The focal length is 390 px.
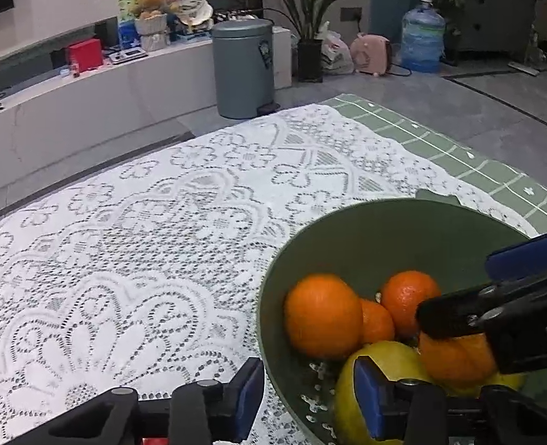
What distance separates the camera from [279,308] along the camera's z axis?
21.0cm

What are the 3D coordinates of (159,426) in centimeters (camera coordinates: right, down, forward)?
(-3.1, 5.2, 9.0)

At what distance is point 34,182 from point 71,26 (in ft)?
2.319

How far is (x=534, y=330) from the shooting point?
0.269 ft

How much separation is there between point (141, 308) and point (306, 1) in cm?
192.9

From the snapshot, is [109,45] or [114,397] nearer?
[114,397]

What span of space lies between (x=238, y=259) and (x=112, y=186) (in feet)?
0.721

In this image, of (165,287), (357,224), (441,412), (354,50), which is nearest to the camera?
(441,412)

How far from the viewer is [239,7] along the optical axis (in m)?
1.814

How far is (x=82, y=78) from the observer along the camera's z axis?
1.368m

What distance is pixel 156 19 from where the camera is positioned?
1524mm

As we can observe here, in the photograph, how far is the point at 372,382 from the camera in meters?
0.111

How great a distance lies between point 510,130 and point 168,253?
1.792m

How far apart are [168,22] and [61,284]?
1.657 m

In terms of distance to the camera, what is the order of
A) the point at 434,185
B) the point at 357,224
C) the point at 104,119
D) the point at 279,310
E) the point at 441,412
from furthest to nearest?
the point at 104,119 → the point at 434,185 → the point at 357,224 → the point at 279,310 → the point at 441,412

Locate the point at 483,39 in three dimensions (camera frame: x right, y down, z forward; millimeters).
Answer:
(1504, -1426, 2404)

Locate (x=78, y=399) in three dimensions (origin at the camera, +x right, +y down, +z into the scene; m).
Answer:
(-0.140, 0.118, 0.230)

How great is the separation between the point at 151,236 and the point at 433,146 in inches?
15.03

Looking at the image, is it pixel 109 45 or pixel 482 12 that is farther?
pixel 482 12

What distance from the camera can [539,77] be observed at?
2528 millimetres

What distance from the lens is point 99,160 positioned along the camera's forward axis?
4.745 feet

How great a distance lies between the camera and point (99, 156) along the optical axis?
1.464 m

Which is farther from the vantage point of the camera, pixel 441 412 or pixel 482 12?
pixel 482 12
